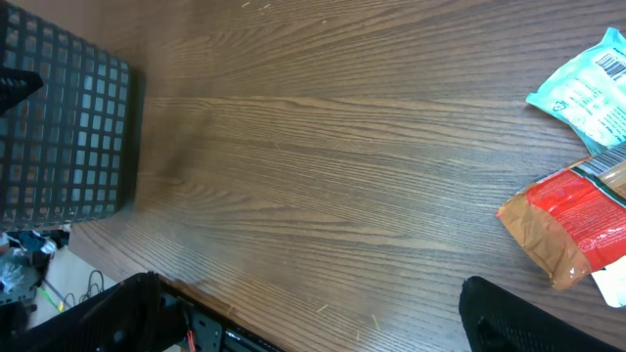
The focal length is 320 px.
Depth estimate for pixel [181, 132], please. Use centimetres. A rough figure will do. -> 63 cm
Relative to the camera, is pixel [146, 115] nearer than pixel [455, 66]? -> no
Estimate depth: pixel [347, 330]. Use centimetres. A rough figure will do. -> 40 cm
If I'm looking through this camera, how far away is pixel [115, 203] in centimetres? A rough figure will do. -> 67 cm
What is the distance between the camera and pixel [551, 295] in centimetres? A rough figure will do. -> 30 cm
